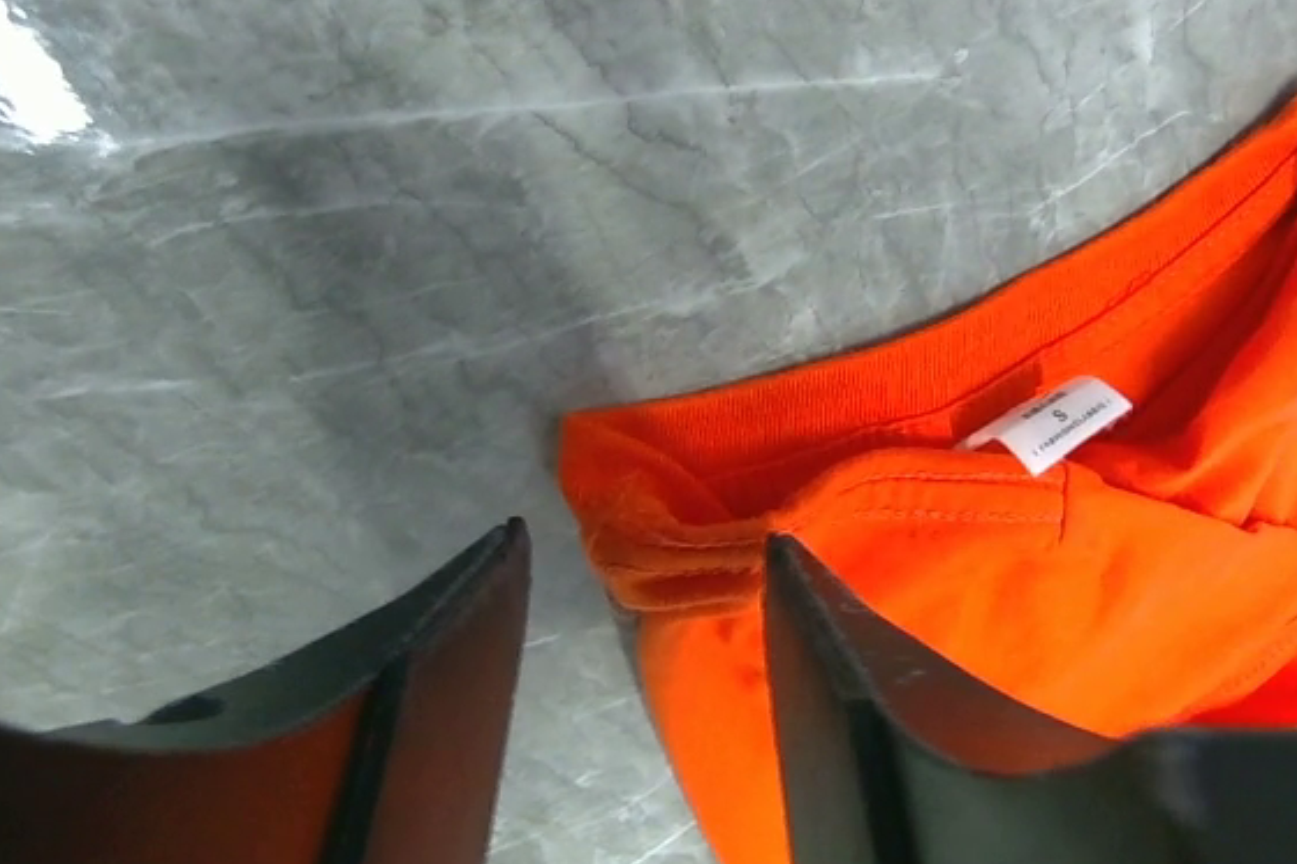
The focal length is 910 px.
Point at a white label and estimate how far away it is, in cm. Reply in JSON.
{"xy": [1057, 422], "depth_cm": 17.6}
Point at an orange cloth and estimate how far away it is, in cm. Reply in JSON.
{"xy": [1189, 573], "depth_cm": 22.1}
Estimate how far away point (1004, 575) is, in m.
0.21
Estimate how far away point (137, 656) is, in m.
0.16
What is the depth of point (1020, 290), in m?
0.18
